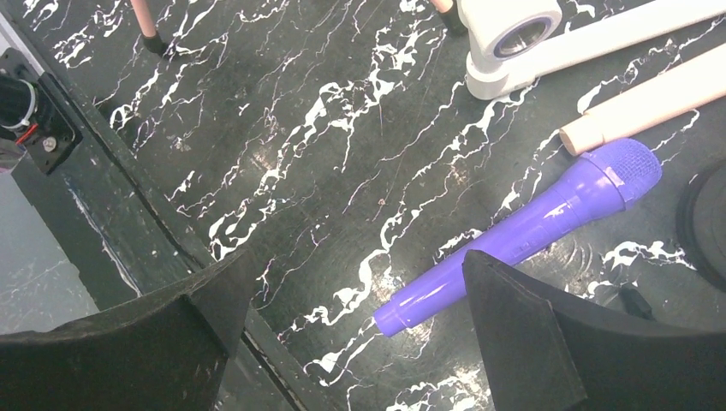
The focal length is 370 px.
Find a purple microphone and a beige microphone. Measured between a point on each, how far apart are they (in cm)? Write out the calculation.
Purple microphone: at (522, 231), depth ≈ 27.0 cm
Beige microphone: at (651, 103), depth ≈ 26.3 cm
Difference in the image plane ≈ 12.9 cm
Depth difference = 27.0 - 26.3 = 0.7 cm
Straight-line distance = √(difference in the image plane² + depth difference²) = √(12.9² + 0.7²) = 12.9 cm
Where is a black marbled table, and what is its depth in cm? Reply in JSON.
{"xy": [282, 128], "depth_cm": 37.6}
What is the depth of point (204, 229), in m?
0.391
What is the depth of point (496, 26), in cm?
16.9
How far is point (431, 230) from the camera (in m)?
0.323
